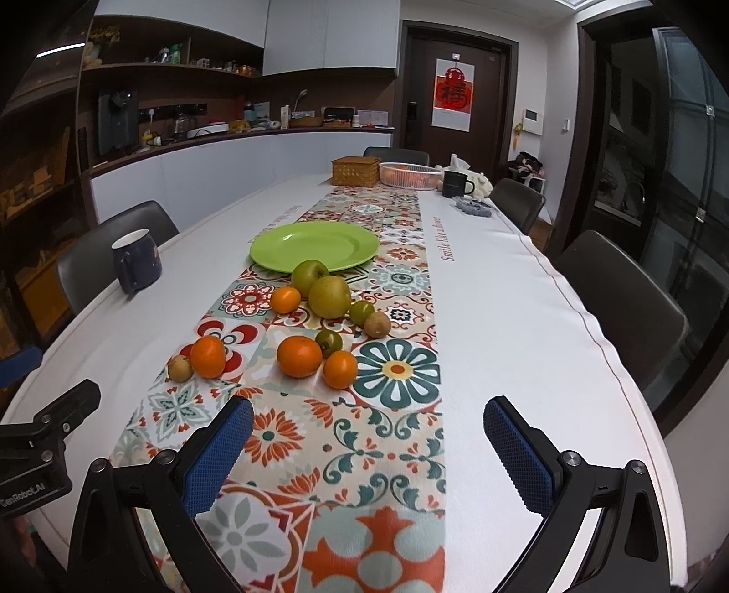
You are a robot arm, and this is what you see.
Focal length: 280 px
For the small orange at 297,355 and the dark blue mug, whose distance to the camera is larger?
dark blue mug
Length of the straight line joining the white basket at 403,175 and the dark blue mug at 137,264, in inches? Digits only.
36.0
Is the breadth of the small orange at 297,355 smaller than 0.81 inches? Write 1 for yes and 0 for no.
0
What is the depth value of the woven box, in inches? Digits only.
37.3
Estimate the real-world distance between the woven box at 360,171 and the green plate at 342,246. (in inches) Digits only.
23.8
